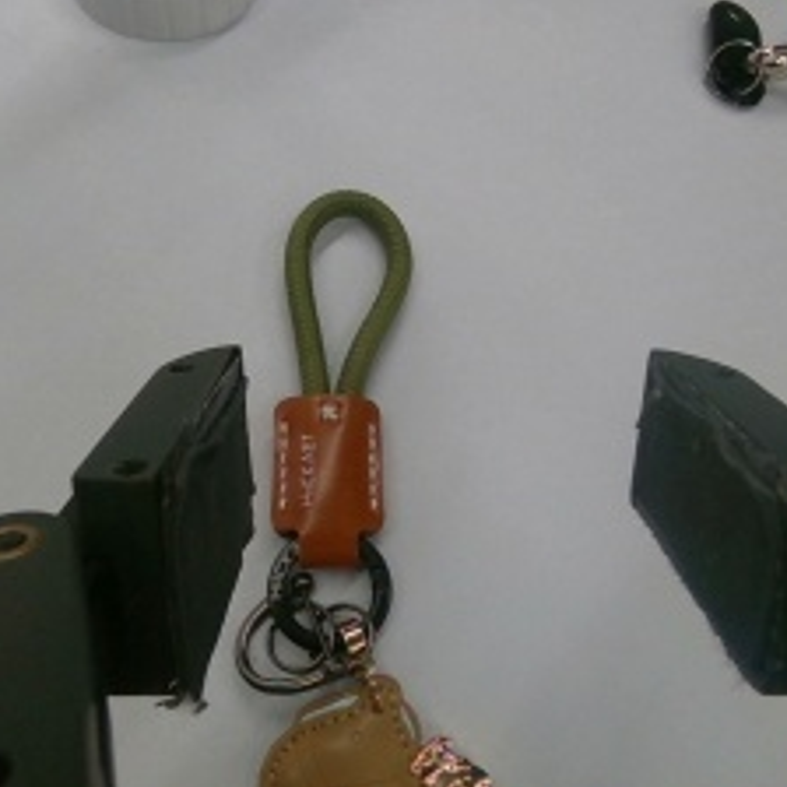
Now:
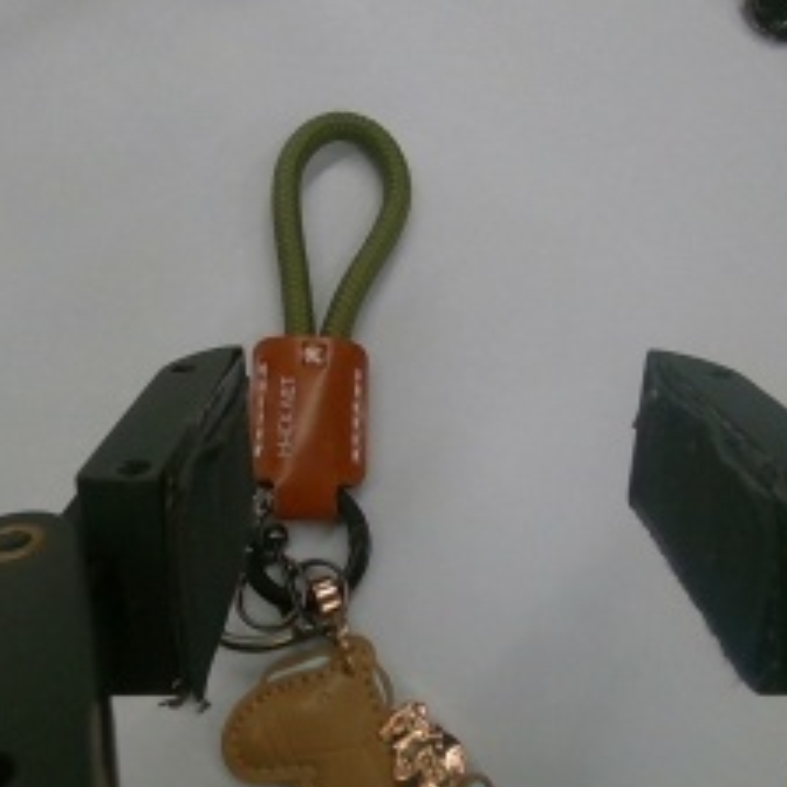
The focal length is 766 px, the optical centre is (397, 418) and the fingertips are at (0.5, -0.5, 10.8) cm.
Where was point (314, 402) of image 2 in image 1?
[332, 455]
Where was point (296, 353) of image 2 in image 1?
[314, 411]
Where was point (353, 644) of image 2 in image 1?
[380, 683]
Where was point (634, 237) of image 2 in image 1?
[623, 288]
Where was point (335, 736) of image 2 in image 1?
[367, 772]
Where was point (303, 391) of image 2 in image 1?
[322, 447]
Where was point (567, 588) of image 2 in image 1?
[585, 621]
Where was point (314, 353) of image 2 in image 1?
[330, 410]
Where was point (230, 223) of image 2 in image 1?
[247, 295]
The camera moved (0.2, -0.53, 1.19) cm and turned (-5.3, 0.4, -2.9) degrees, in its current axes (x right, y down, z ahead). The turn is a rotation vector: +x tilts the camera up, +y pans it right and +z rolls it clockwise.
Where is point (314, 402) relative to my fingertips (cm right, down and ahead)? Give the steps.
Match in image 1: (332, 455)
Lens distortion: small
Without the rotation = (332, 455) rotated by (5.3, -0.4, 2.9) degrees = (327, 381)
Parallax in y = 381 - 402 = -21 px
Pixels from centre = 381 - 418 = -37 px
Depth = (focal length * move down - pixels from centre * move ahead) / parallax = (766 * (-0.53) - (-37) * 1.19) / (-21) = (-405.98 - (-44.03)) / (-21) = -361.95 / (-21) = 17.2 cm
Right of the camera = (x - centre x) * depth / focal length = (314 - 397) * 17.2 / 766 = -1.9 cm
Down from the camera = (y - centre y) * depth / focal length = (402 - 418) * 17.2 / 766 = -0.4 cm
From the fingertips = (right, down, depth) - fingertips = (-1.9, -0.4, 17.2) - (0.5, -0.5, 10.8) = (-2.4, 0.1, 6.4) cm
Is that point where the fingertips would close? no
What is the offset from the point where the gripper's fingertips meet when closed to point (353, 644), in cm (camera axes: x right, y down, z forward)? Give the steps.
Match in image 1: (380, 683)
Lens distortion: small
Without the rotation = (380, 683) rotated by (5.3, -0.4, 2.9) degrees = (364, 605)
Parallax in y = 605 - 644 = -39 px
Pixels from centre = 605 - 418 = 187 px
Depth = (focal length * move down - pixels from centre * move ahead) / parallax = (766 * (-0.53) - 187 * 1.19) / (-39) = (-405.98 - 222.53) / (-39) = -628.51 / (-39) = 16.1 cm
Right of the camera = (x - centre x) * depth / focal length = (353 - 397) * 16.1 / 766 = -0.9 cm
Down from the camera = (y - centre y) * depth / focal length = (644 - 418) * 16.1 / 766 = 4.8 cm
From the fingertips = (right, down, depth) - fingertips = (-0.9, 4.8, 16.1) - (0.5, -0.5, 10.8) = (-1.4, 5.3, 5.3) cm
Is that point where the fingertips would close? no
